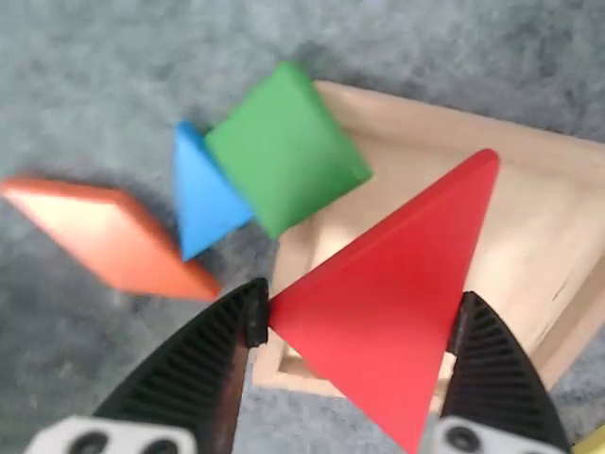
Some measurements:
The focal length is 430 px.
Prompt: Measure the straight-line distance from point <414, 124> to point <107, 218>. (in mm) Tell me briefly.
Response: Approximately 97 mm.

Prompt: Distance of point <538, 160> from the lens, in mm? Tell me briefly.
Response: 122 mm.

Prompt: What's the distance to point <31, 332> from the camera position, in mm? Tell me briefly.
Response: Approximately 172 mm.

